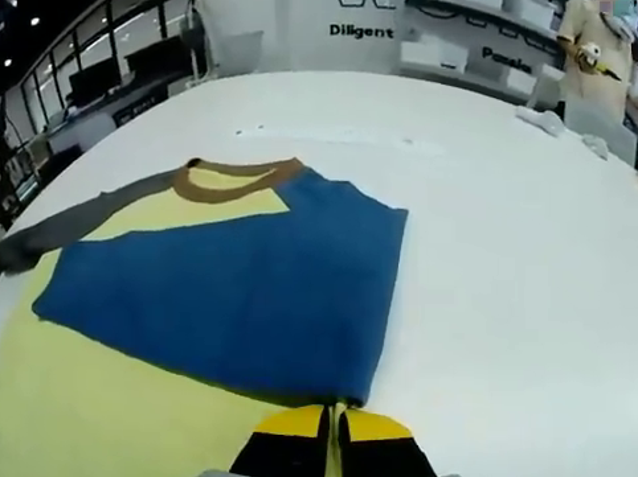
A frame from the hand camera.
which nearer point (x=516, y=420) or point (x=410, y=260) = point (x=516, y=420)
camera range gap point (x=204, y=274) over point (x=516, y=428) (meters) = 0.071
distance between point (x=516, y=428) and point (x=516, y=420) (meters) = 0.004
